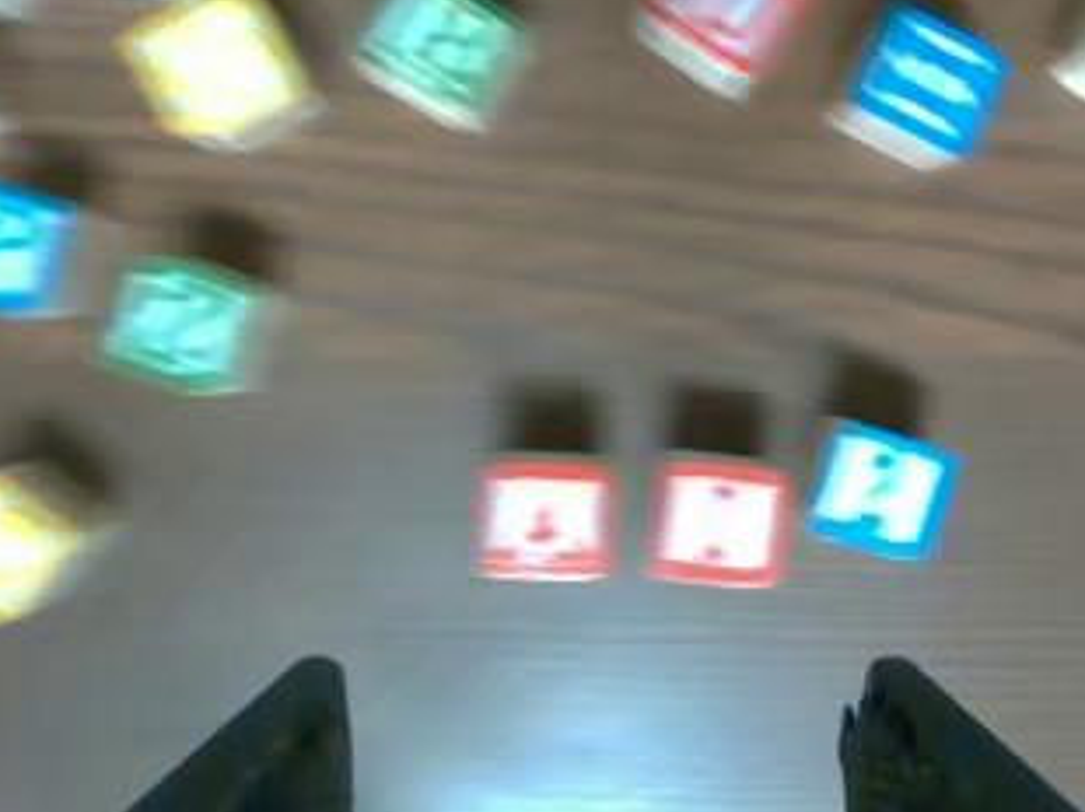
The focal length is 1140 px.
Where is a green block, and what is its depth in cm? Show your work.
Position in the image: (180, 341)
Edge pixels: (118, 303), (257, 350)
Size in pixels = √((257 − 118)² + (350 − 303)²) = 147 px
Actual size ≈ 3.8 cm
Distance = focal length × actual size ÷ size in pixels = 1140 × 3.8 ÷ 147 = 29.5 cm
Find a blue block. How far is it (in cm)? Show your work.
Position in the image: (880, 502)
Edge pixels: (822, 475), (947, 511)
Size in pixels = √((947 − 822)² + (511 − 475)²) = 130 px
Actual size ≈ 3.4 cm
Distance = focal length × actual size ÷ size in pixels = 1140 × 3.4 ÷ 130 = 29.8 cm
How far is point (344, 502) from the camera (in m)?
0.33
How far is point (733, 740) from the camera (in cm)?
32.7
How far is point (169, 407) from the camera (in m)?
0.33
